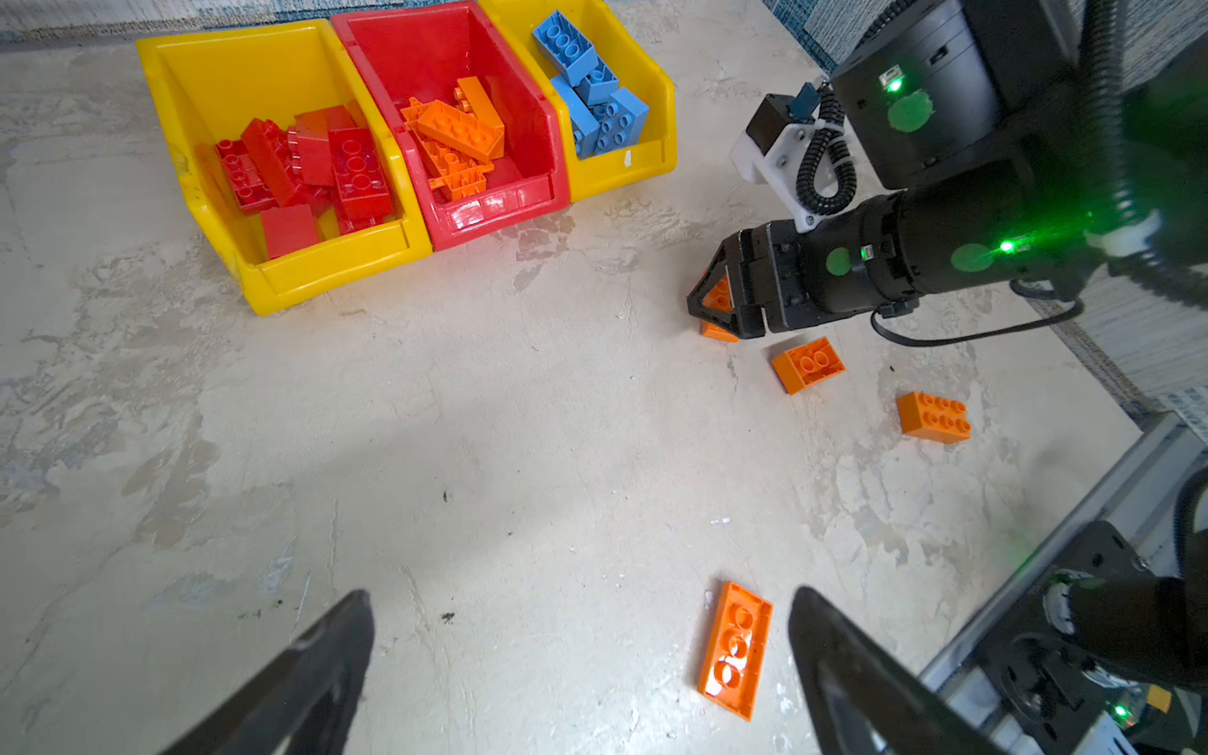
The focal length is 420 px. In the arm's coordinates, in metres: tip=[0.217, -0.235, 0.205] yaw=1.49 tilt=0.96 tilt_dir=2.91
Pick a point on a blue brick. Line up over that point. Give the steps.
Blue brick: at (568, 48)
Spot straight below the gripper: (520, 599)
Gap right in the image ≈ 0.011 m
Gap up in the image ≈ 0.418 m
Image right, in the arm's axes = (cos(yaw), sin(yaw)) = (cos(1.49), sin(1.49)) = (0.081, 0.997)
Image up, in the arm's axes = (-sin(yaw), cos(yaw)) = (-0.997, 0.081)
Move = gap right · image right + gap up · image up = 0.011 · (0.081, 0.997) + 0.418 · (-0.997, 0.081) = (-0.416, 0.045) m
New position = tip + move = (0.217, -0.235) + (-0.416, 0.045) = (-0.199, -0.190) m
Distance to move = √((-0.416)² + 0.045²) = 0.418 m
Lined up before the move (within 0.02 m)? 0.418 ≥ 0.02, so no
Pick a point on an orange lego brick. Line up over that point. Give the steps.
Orange lego brick: at (732, 669)
Spot straight below the gripper: (520, 599)
Gap right in the image ≈ 0.131 m
Gap up in the image ≈ -0.037 m
Image right, in the arm's axes = (cos(yaw), sin(yaw)) = (cos(1.49), sin(1.49)) = (0.081, 0.997)
Image up, in the arm's axes = (-sin(yaw), cos(yaw)) = (-0.997, 0.081)
Move = gap right · image right + gap up · image up = 0.131 · (0.081, 0.997) + (-0.037) · (-0.997, 0.081) = (0.048, 0.128) m
New position = tip + move = (0.217, -0.235) + (0.048, 0.128) = (0.265, -0.107) m
Distance to move = √(0.048² + 0.128²) = 0.137 m
Lined up before the move (within 0.02 m)? 0.137 ≥ 0.02, so no
